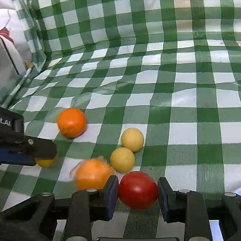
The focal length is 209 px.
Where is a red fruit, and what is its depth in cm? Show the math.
Location: (138, 190)
Edge pixels: (138, 171), (138, 209)
Apparent size = 209 - 171 = 38 px
Real size ≈ 2.5 cm
Distance from the camera = focal length · real size / apparent size = 209 · 2.5 / 38 = 13.8 cm
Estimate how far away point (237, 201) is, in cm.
8.1
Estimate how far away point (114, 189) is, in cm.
12.1
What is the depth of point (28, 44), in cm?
40.9
